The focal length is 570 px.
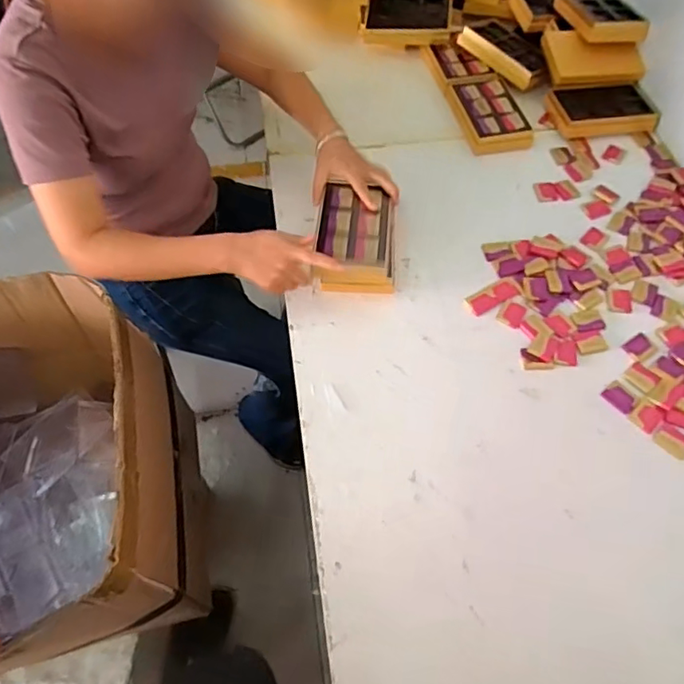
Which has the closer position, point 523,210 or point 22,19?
point 22,19

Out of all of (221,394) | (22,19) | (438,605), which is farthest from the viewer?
(221,394)

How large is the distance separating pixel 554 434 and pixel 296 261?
399mm

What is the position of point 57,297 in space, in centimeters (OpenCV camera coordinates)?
(-45.6, -7.1, 90.7)

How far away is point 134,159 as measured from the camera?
0.929 metres

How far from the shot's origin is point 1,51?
68.1 centimetres

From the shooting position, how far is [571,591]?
2.031 feet

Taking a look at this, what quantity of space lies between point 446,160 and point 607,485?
0.599 meters

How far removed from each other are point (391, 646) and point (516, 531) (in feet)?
0.627

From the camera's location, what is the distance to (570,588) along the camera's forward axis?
62.1 centimetres

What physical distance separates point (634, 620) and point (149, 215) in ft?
3.015

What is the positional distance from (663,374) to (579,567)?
0.966 feet

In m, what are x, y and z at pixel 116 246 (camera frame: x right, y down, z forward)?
(-0.299, -0.127, 0.750)

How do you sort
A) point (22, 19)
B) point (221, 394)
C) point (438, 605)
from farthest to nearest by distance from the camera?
point (221, 394) → point (22, 19) → point (438, 605)

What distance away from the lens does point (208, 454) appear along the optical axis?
60.02 inches

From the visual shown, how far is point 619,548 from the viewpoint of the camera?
0.640m

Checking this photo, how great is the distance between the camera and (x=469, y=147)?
3.299ft

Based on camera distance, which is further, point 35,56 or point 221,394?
point 221,394

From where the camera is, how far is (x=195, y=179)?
105.2cm

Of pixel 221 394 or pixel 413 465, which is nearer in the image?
pixel 413 465

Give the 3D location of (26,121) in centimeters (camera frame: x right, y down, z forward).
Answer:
(-40.7, -28.4, 72.9)

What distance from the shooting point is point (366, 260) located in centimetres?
78.6

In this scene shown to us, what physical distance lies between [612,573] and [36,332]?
3.087 ft
